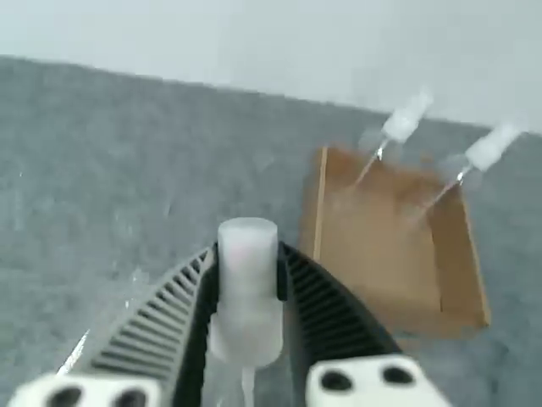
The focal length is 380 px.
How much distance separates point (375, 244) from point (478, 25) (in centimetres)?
33.8

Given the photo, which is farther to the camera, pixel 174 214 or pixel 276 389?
pixel 174 214

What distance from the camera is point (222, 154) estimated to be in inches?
19.14

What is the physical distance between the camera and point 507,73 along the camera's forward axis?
0.583m

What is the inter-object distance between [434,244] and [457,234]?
0.040 m

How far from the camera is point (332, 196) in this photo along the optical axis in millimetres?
489

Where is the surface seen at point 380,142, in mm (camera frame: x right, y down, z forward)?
(123, -70, 426)

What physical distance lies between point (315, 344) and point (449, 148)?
1.989 ft

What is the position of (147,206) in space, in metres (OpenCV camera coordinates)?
(-0.132, 0.000, 0.414)

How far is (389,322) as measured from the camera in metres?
0.380

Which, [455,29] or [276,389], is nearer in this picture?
[276,389]

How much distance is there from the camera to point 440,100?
2.059ft

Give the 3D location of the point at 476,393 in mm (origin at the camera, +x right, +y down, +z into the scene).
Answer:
(199, 181, 369)

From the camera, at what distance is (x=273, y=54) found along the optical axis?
1.822ft

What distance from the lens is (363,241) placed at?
46.2 centimetres

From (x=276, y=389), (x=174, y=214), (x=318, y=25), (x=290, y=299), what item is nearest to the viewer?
(x=290, y=299)

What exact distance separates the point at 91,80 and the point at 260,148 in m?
0.242

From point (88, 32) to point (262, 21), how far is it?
234 millimetres

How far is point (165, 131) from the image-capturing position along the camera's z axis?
1.594 feet

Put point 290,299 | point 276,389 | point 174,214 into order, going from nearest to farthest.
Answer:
point 290,299 < point 276,389 < point 174,214

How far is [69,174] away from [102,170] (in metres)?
0.034

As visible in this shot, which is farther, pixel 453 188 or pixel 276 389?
pixel 453 188

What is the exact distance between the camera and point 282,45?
0.544 metres
